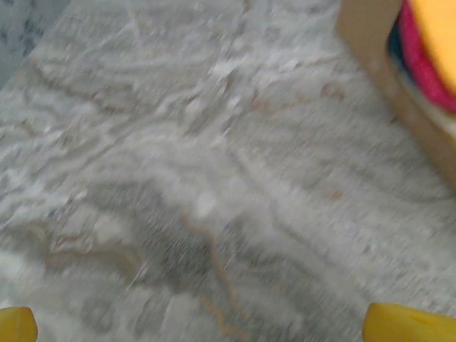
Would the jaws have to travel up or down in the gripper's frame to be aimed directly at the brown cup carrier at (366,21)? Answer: Up
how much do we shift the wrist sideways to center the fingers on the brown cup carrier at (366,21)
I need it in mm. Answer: Right: 99 millimeters
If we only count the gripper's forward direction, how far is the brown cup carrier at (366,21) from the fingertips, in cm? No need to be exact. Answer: Approximately 15 centimeters
